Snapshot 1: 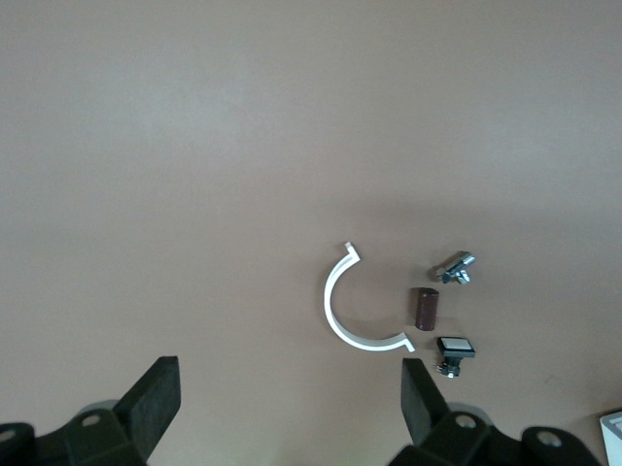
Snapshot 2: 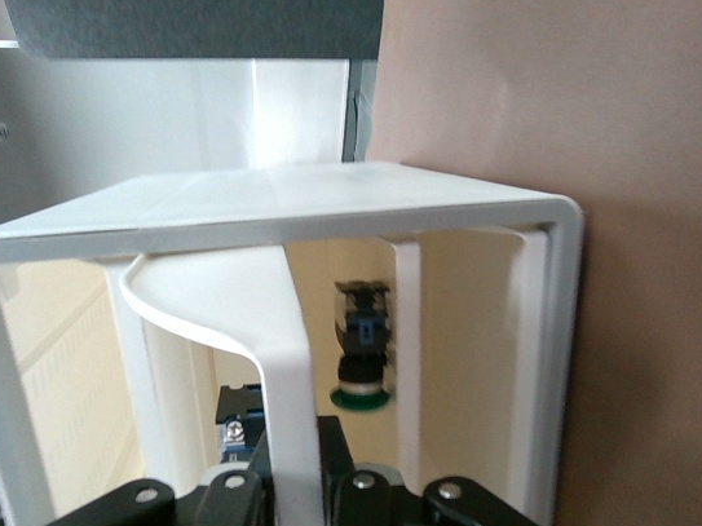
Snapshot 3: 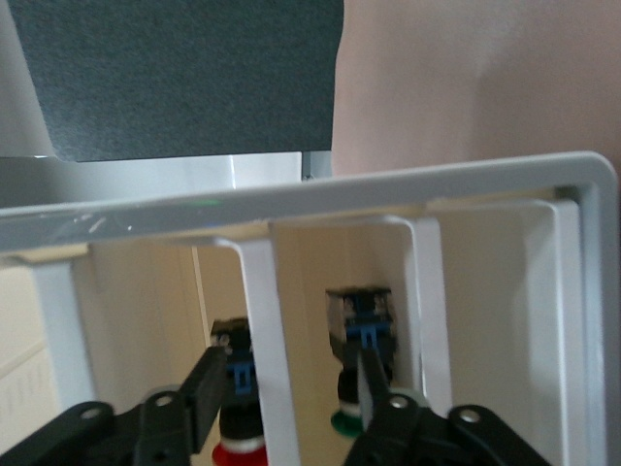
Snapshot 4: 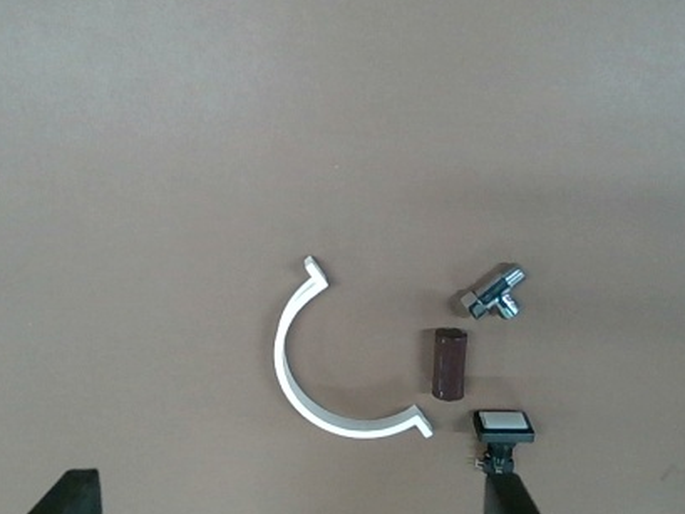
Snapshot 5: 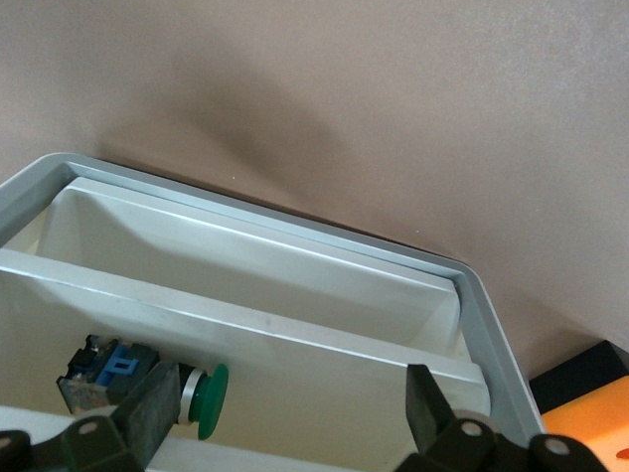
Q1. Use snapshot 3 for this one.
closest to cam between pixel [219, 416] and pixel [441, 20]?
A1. pixel [219, 416]

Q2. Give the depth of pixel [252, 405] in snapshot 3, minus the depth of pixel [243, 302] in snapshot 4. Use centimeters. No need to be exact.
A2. -39

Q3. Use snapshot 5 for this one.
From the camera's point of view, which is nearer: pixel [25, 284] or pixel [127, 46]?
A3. pixel [25, 284]

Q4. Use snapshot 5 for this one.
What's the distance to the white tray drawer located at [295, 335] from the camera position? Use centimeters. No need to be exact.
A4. 19

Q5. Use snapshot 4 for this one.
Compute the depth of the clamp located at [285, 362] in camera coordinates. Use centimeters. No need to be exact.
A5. 60

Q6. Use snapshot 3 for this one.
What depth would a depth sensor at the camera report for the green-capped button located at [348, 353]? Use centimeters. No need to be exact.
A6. 20

